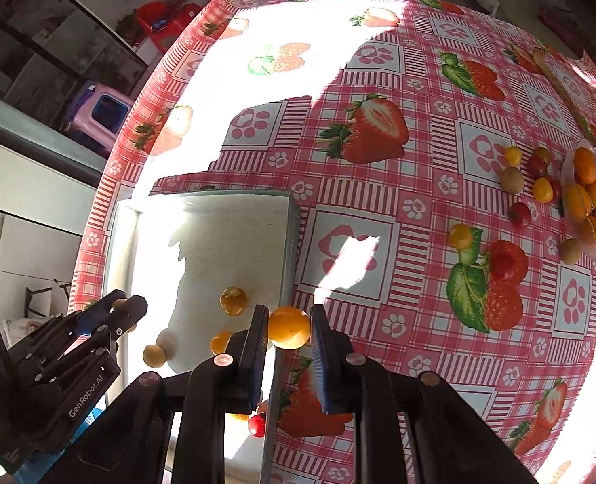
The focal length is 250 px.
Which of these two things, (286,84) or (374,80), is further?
(286,84)

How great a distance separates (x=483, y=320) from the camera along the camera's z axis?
151mm

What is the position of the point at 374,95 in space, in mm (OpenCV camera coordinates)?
(79, -151, 215)

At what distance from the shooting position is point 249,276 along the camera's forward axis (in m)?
0.204

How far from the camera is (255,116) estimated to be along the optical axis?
0.247 meters

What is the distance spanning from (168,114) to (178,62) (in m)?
0.099

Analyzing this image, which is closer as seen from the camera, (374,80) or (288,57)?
(374,80)

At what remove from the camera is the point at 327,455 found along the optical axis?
156 millimetres

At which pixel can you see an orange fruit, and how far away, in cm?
(288, 327), 11.1 cm

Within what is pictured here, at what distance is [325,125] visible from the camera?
0.731 feet

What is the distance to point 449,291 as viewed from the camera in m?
0.165

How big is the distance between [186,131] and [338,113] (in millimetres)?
188

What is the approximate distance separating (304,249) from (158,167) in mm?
217

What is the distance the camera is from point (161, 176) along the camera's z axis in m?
0.265

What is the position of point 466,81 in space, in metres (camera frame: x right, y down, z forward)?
(0.198, -0.189, 0.194)

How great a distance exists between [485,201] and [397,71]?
171mm

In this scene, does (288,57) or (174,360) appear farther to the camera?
(288,57)

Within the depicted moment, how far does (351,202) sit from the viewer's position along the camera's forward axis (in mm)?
198
